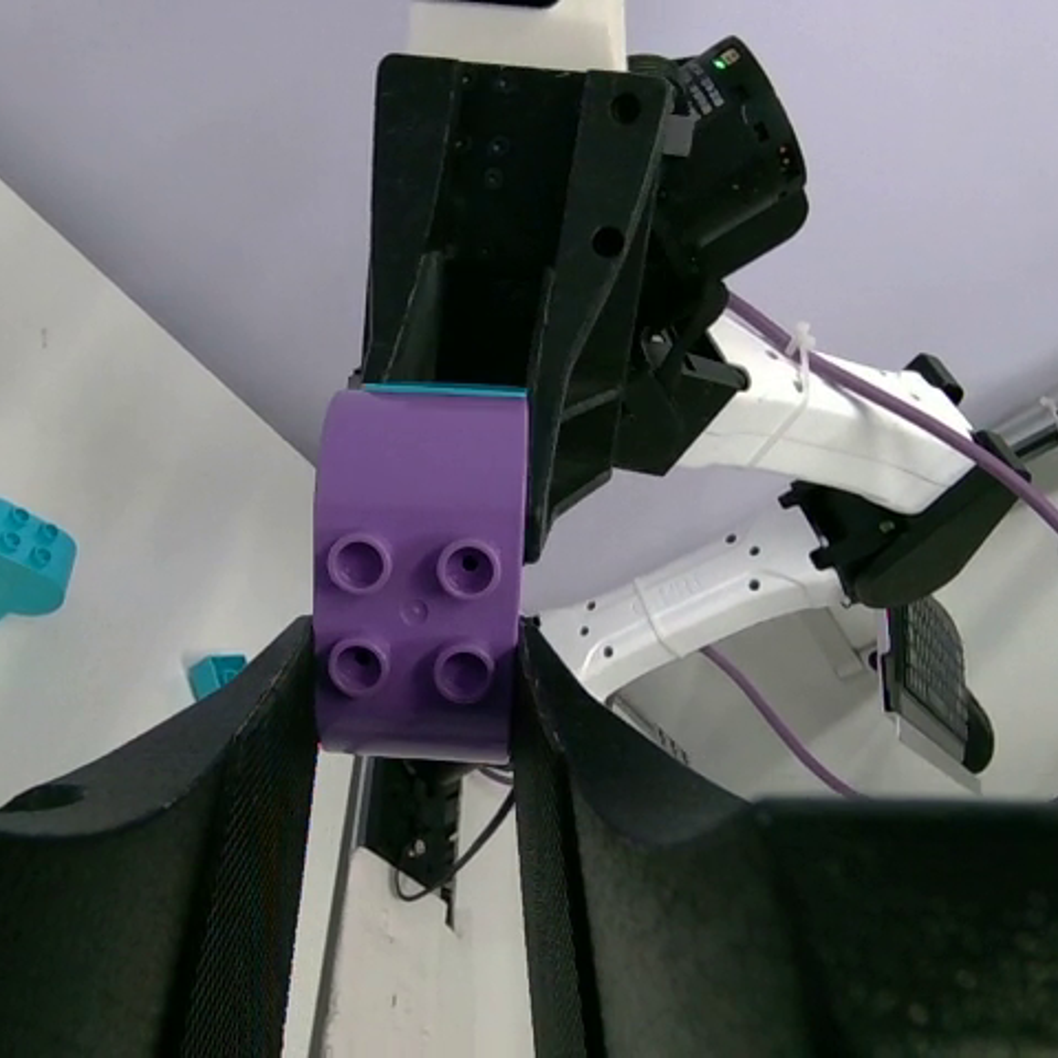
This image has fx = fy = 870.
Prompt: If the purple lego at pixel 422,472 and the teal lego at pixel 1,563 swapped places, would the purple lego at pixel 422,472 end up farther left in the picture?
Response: Yes

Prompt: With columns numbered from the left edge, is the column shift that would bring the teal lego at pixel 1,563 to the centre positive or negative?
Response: Positive

